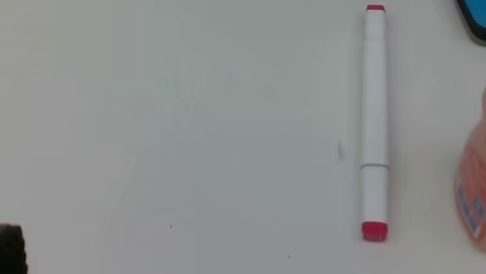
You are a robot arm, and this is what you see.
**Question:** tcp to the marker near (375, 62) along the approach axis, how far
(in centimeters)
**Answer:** 29.7 centimeters.

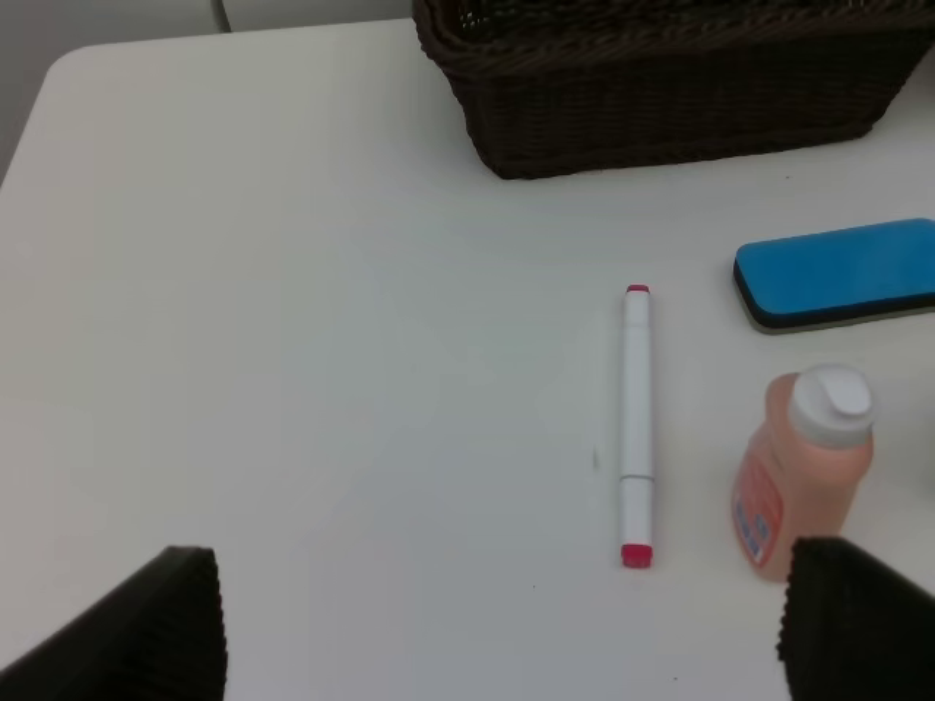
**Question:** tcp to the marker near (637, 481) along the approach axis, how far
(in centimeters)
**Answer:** 23.4 centimeters.

